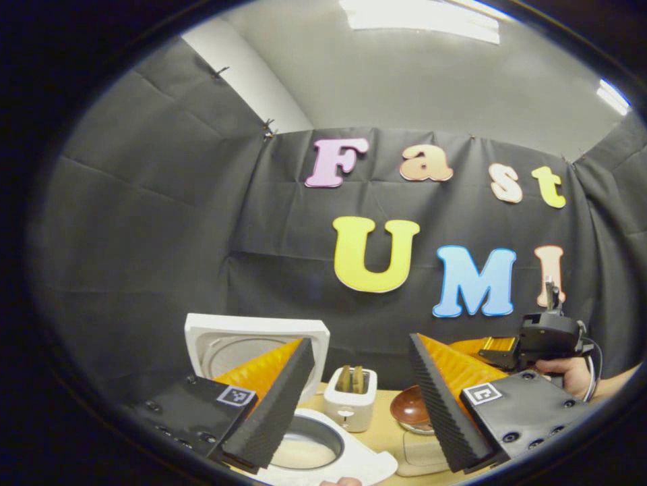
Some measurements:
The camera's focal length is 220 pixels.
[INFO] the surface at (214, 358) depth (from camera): 283 mm.
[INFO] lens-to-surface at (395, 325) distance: 764 mm.
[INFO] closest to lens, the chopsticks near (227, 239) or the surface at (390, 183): Chopsticks not found.
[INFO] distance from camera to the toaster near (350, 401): 406 mm.
